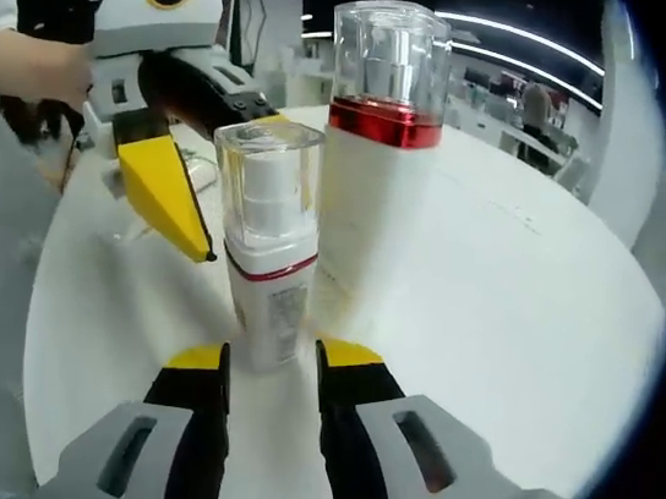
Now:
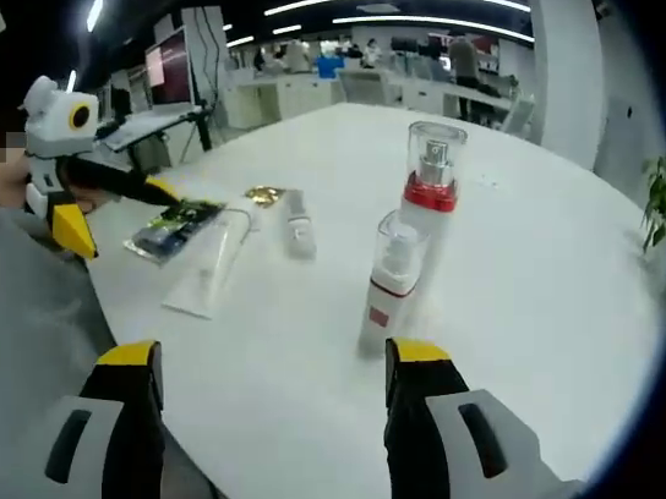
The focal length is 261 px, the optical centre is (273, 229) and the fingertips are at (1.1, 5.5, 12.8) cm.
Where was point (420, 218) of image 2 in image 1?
[352, 155]
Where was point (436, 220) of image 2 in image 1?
[380, 160]
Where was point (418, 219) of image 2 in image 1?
[348, 157]
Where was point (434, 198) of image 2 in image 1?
[376, 118]
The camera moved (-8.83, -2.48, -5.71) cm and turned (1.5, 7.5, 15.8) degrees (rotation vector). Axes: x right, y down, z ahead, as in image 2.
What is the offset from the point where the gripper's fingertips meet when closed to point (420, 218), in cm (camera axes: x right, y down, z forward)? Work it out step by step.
Same point in image 1: (352, 155)
Lens distortion: too large to triangulate
Depth ≈ 15.2 cm
Right of the camera ≈ 9.7 cm
Down from the camera ≈ -0.8 cm
From the fingertips = (right, down, depth) - fingertips = (9.7, -0.8, 15.2) - (1.1, 5.5, 12.8) = (8.6, -6.3, 2.4) cm
Between the fingers? no
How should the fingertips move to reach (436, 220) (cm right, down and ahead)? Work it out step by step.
Same point in image 1: (380, 160)
Lens distortion: too large to triangulate
Depth ≈ 14.5 cm
Right of the camera ≈ 10.6 cm
Down from the camera ≈ -0.6 cm
From the fingertips = (right, down, depth) - fingertips = (10.6, -0.6, 14.5) - (1.1, 5.5, 12.8) = (9.5, -6.1, 1.7) cm
Between the fingers? no
